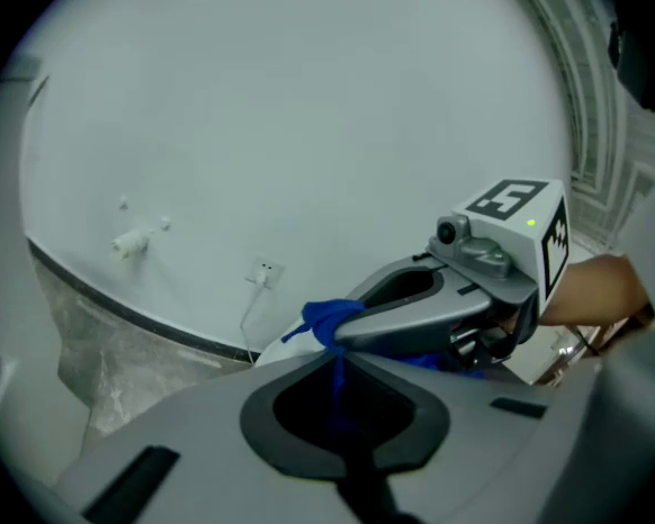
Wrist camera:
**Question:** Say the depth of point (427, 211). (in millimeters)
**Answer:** 478 mm

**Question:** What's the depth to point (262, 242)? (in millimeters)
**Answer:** 433 mm

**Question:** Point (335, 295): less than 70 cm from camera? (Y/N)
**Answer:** Y

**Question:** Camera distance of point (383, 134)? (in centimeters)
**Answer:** 35.2 cm

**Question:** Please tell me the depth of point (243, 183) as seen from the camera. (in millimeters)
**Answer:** 355 mm

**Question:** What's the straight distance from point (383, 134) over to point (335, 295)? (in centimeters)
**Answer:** 49.6 cm

